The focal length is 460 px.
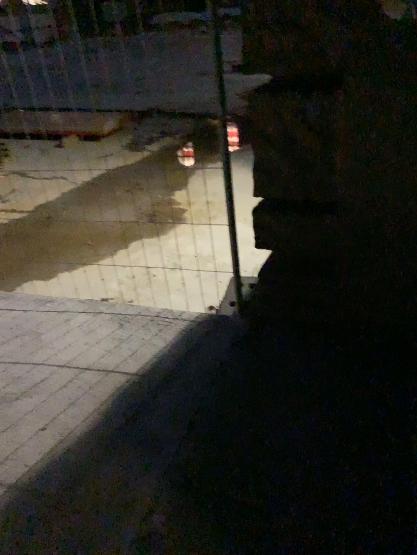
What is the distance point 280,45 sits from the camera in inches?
67.7

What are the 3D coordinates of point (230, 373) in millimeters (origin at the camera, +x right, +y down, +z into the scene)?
(102, 455, 2064)

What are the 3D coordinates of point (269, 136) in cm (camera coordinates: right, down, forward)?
(26, -56, 191)

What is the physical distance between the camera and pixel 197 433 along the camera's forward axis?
5.85 feet

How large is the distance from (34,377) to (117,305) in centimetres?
66

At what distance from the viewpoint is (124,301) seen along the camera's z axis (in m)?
3.12

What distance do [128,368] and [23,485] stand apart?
2.16ft

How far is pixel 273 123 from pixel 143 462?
1.42 metres

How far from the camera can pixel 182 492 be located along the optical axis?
1.57 m

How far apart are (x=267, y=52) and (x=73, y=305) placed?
175 cm

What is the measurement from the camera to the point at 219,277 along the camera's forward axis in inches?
137

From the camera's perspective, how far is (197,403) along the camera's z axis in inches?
75.9

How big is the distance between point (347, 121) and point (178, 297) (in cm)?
182

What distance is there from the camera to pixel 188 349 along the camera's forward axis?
2.24m

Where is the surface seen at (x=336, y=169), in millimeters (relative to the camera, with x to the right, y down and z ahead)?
(514, -409, 1835)

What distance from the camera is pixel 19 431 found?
1.93 metres

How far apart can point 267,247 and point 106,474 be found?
47.5 inches

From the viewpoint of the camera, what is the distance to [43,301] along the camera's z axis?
284cm
